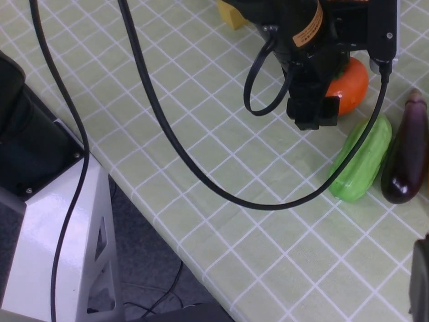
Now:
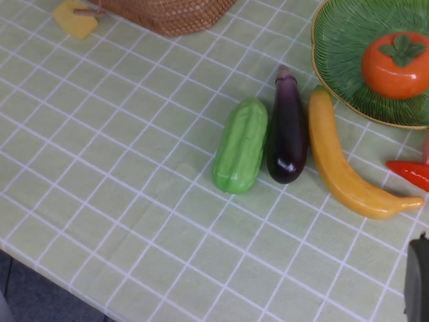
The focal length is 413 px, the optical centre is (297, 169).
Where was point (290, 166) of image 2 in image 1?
[404, 188]
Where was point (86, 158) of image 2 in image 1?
[217, 135]
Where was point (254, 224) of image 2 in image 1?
[355, 234]
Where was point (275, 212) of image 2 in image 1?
[378, 228]
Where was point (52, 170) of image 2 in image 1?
[187, 138]
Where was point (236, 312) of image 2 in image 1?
[321, 312]
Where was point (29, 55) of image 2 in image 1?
[188, 34]
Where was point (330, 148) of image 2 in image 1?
out of view
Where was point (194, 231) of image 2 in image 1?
[298, 225]
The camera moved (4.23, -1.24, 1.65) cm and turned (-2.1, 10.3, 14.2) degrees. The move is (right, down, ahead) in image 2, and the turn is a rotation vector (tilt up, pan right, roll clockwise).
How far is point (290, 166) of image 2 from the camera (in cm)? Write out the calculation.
In image 1: (404, 188)
Lens distortion: small
With the camera's turn undone = (404, 188) rotated by (2.1, -10.3, -14.2) degrees = (328, 156)
Parallax in x = 328 - 290 = 38 px
Pixels from centre = 328 - 297 = 31 px
Depth = (focal length * move right - pixels from centre * move ahead) / parallax = (413 * 4.23 - 31 * 1.65) / 38 = (1746.99 - 51.15) / 38 = 1695.84 / 38 = 44.6 cm
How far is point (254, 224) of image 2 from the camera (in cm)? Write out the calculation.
In image 1: (355, 234)
Lens distortion: small
With the camera's turn undone = (355, 234) rotated by (2.1, -10.3, -14.2) degrees = (293, 211)
Parallax in x = 293 - 254 = 39 px
Pixels from centre = 293 - 297 = -4 px
Depth = (focal length * move right - pixels from centre * move ahead) / parallax = (413 * 4.23 - (-4) * 1.65) / 39 = (1746.99 - (-6.6)) / 39 = 1753.59 / 39 = 45.0 cm
